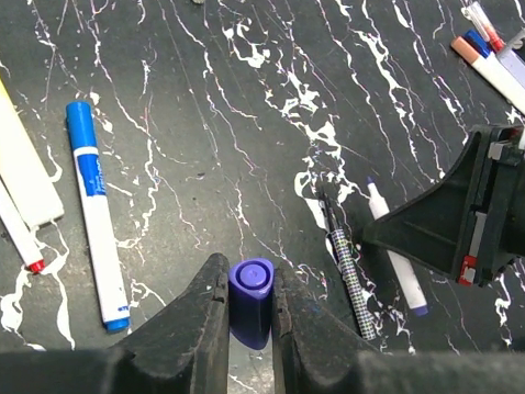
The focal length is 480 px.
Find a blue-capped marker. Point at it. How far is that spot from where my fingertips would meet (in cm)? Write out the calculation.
Where the fingertips would meet: pixel (250, 268), depth ≈ 14.9 cm
Blue-capped marker: pixel (103, 246), depth ≈ 28.4 cm
Ahead = object depth − fingertip depth = 28.4 − 14.9 = 13.5 cm
Right of the fingertips ≈ -9.0 cm
Down from the fingertips ≈ 0.3 cm
Distance = √(ahead² + right² + down²) = √(13.5² + (-9.0)² + 0.3²) = 16.2 cm
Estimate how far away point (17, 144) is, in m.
0.278
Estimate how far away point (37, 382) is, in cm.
3.2
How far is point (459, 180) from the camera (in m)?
0.300
